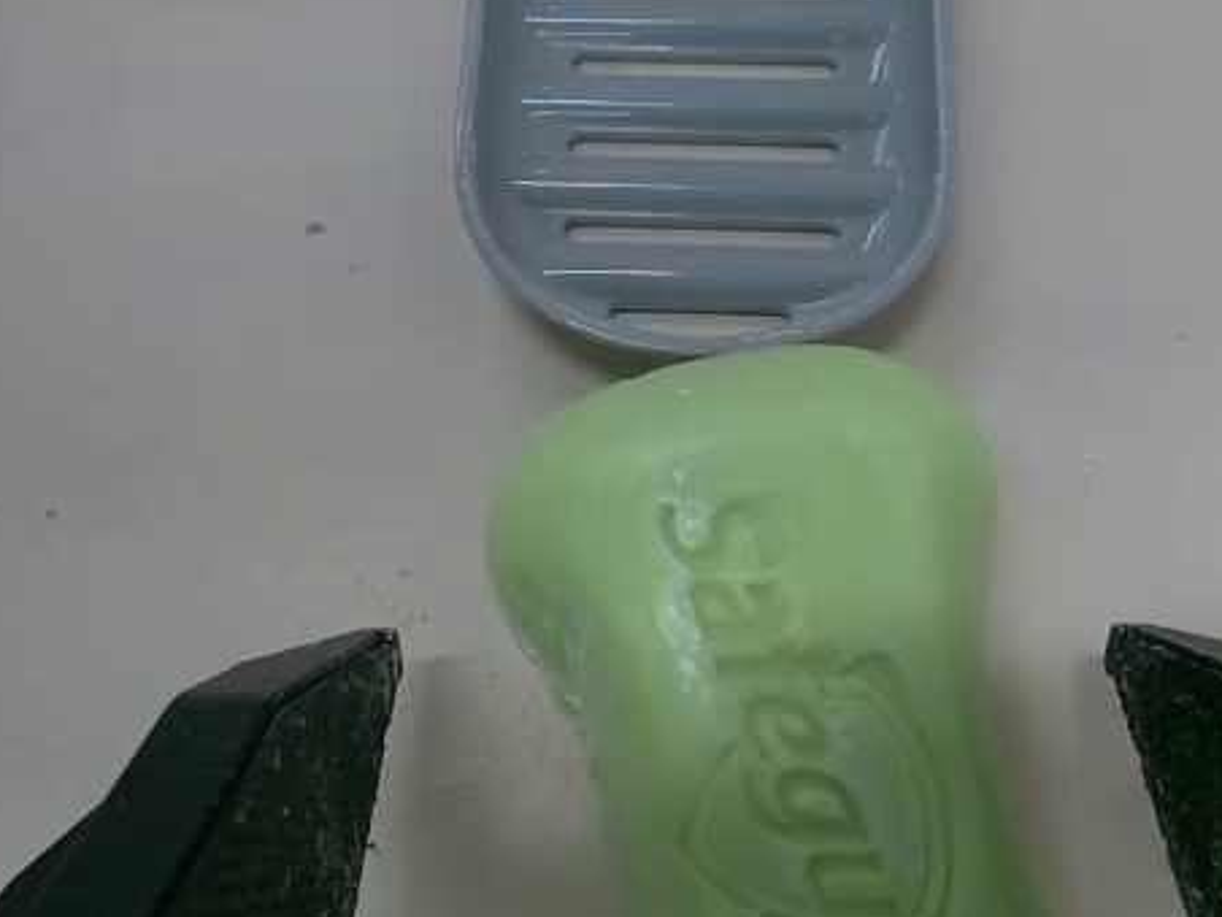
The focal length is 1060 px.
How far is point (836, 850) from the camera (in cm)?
7.8
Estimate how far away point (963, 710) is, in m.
0.084
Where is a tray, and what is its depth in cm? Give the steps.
Position in the image: (709, 123)
Opposite edges: (458, 146), (950, 146)
Size in the image = 950 - 458 = 492 px
Real size ≈ 5.2 cm
Depth = focal length · real size / size in the image = 1060 · 5.2 / 492 = 11.2 cm
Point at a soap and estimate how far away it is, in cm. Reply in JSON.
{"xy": [828, 831], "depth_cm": 7.8}
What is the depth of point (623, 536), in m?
0.085
